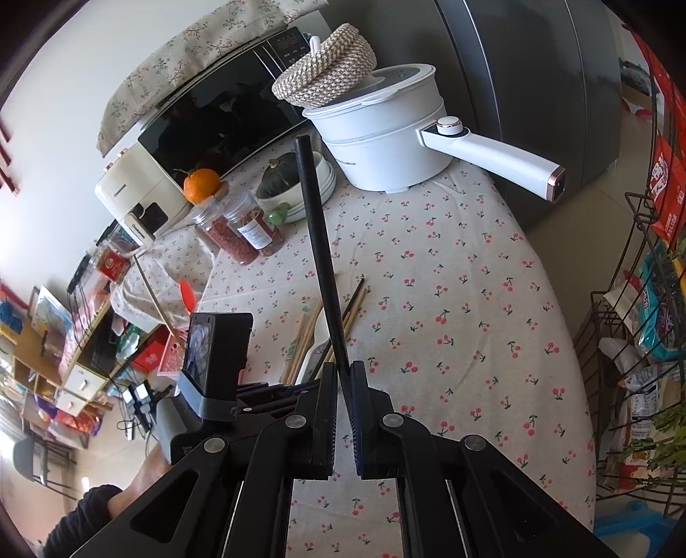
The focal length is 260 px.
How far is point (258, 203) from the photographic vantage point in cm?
45.3

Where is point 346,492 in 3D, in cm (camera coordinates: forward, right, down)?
(21.1, 0.1, 18.6)

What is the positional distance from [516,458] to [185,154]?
2.526ft

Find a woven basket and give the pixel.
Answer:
(325, 69)

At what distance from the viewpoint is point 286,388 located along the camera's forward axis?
257 mm

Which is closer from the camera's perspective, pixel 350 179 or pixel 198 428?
pixel 198 428

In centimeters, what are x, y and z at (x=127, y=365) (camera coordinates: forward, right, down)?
(91.1, -102.9, 29.7)

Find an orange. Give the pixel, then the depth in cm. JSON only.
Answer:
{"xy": [201, 184], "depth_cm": 43.5}

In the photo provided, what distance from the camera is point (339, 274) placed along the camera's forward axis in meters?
0.37

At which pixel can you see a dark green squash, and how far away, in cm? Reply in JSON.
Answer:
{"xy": [281, 173], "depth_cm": 43.4}

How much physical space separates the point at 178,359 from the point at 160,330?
2.809 feet

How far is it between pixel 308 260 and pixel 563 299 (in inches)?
22.99

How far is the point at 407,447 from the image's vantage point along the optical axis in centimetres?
6.7

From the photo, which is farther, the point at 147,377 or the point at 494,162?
the point at 147,377

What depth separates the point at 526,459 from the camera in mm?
156

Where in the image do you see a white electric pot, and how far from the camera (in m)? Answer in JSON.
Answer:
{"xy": [381, 142], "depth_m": 0.327}

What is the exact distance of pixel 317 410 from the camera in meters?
0.09

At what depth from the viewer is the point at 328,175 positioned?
454 mm

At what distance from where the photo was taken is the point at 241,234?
447 millimetres

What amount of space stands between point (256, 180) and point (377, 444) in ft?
2.25

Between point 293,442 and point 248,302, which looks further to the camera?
point 248,302

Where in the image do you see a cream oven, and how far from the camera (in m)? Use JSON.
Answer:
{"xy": [142, 180], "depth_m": 0.503}
